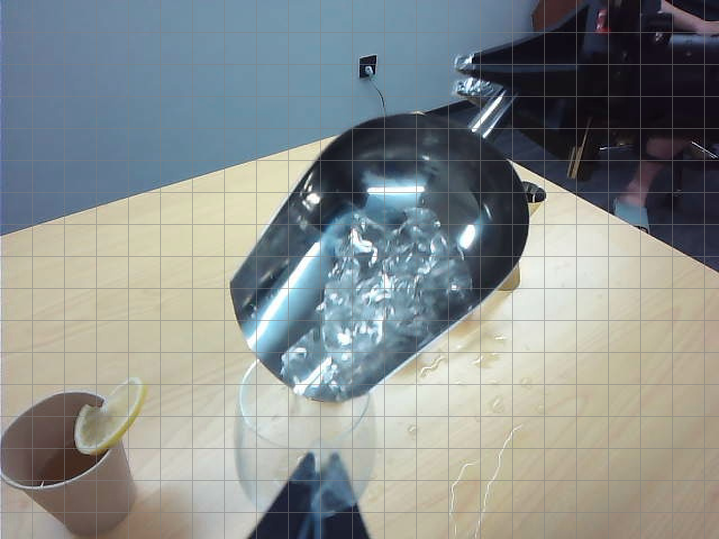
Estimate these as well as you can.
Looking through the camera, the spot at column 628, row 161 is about 262.1 cm away.
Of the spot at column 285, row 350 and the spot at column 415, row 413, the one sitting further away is the spot at column 415, row 413.
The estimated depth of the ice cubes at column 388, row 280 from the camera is 25.8 cm.
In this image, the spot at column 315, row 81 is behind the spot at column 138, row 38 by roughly 53.1 cm.
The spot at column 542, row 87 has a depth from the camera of 29.5 cm.
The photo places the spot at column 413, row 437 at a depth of 46.0 cm.
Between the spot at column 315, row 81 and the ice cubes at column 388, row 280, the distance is 204.8 cm.
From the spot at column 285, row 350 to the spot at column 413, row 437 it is 26.0 cm.
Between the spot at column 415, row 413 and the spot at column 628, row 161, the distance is 259.2 cm.
